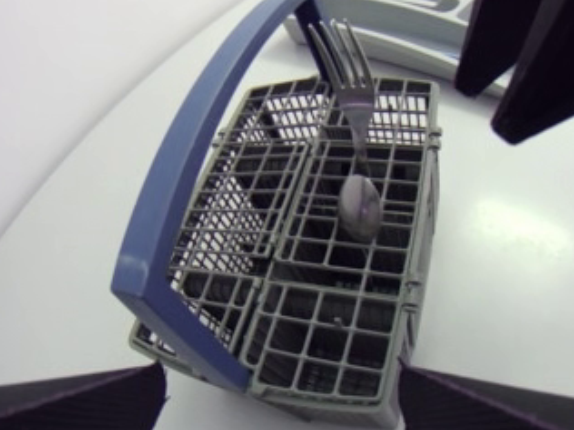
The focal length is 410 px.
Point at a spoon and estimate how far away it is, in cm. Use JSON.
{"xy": [360, 207], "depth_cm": 20.7}
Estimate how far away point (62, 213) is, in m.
0.518
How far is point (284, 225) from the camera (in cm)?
22.8
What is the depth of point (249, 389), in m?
0.192
